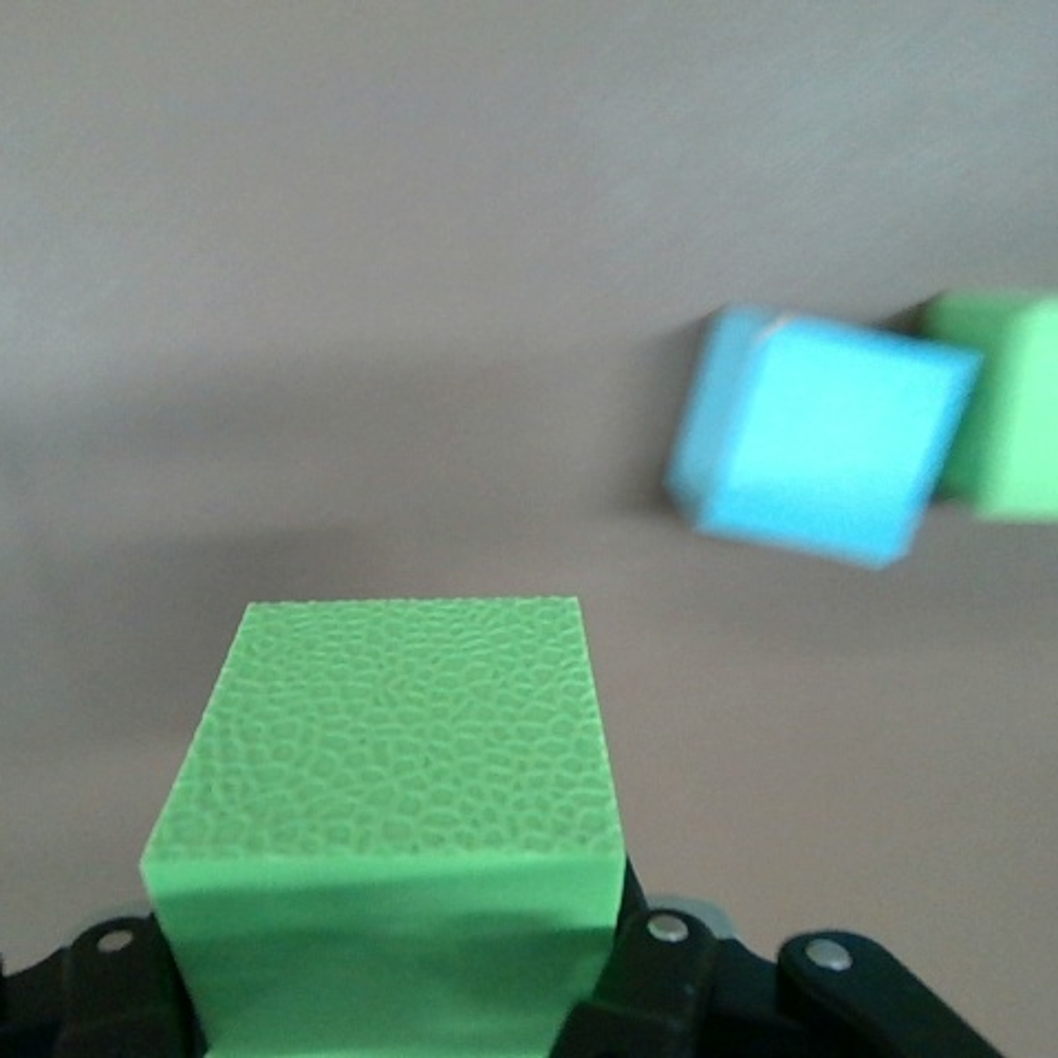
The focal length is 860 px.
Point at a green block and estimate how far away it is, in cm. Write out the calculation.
Position in the image: (386, 849)
Edge pixels: (155, 827), (620, 827)
Span in the image = 620 - 155 = 465 px
Physical span ≈ 5.9 cm
Distance = focal length × physical span / span in the image = 860 × 5.9 / 465 = 10.9 cm
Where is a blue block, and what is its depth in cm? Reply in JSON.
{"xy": [812, 446], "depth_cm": 24.1}
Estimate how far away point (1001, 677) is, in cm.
32.3
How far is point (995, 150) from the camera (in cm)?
27.0
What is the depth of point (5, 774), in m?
0.362
